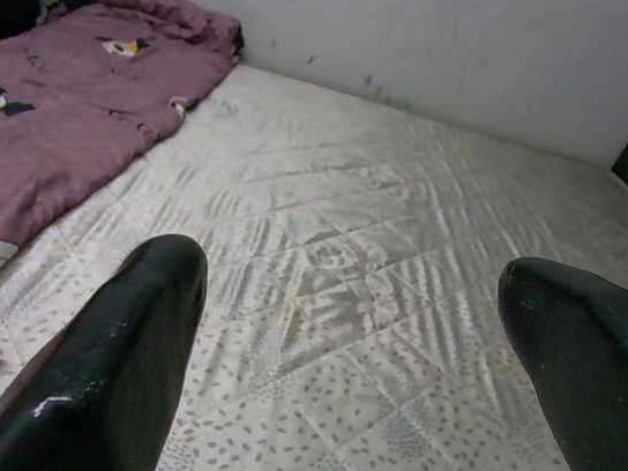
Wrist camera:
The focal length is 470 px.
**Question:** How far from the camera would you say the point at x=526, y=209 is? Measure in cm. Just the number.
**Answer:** 108.4

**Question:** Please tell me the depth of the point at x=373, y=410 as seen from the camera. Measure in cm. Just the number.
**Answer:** 50.7

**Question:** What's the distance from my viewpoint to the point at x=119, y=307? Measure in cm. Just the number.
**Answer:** 7.0

